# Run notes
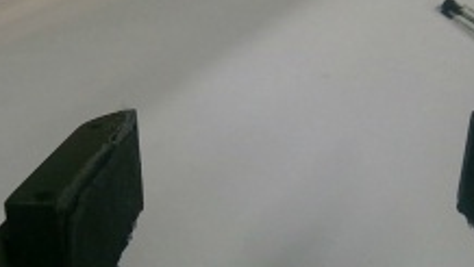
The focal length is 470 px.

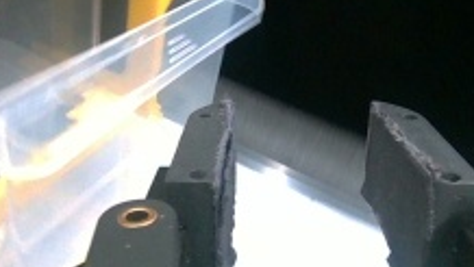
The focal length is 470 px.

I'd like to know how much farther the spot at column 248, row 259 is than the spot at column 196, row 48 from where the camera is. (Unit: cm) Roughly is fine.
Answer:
28 centimetres.
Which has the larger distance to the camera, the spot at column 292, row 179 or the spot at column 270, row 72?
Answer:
The spot at column 270, row 72.
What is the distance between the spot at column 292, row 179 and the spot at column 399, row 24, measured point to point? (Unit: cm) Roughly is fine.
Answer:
70 centimetres.
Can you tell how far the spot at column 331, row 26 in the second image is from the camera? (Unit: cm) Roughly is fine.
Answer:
119 centimetres.
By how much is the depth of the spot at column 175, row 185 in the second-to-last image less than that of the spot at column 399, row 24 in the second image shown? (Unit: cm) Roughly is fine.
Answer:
89 centimetres.
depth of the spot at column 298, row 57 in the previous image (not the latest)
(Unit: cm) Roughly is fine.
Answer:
25 centimetres.
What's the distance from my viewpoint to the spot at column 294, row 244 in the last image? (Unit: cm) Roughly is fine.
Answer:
47 centimetres.
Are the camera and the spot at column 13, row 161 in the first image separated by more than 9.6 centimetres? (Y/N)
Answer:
Y.
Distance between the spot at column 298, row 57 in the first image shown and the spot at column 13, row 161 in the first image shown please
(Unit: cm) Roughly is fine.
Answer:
14 centimetres.
